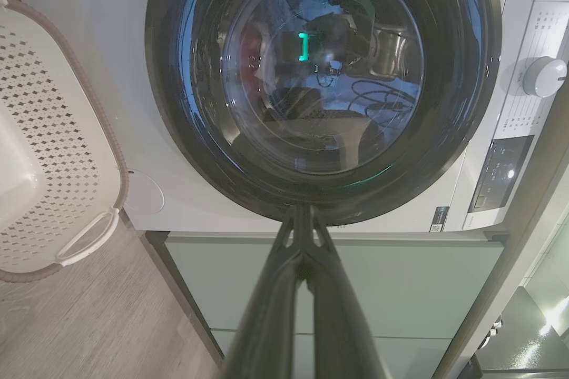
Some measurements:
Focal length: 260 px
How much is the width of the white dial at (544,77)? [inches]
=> Best guess: 2.3 inches.
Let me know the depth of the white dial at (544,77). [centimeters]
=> About 35.8 centimeters.
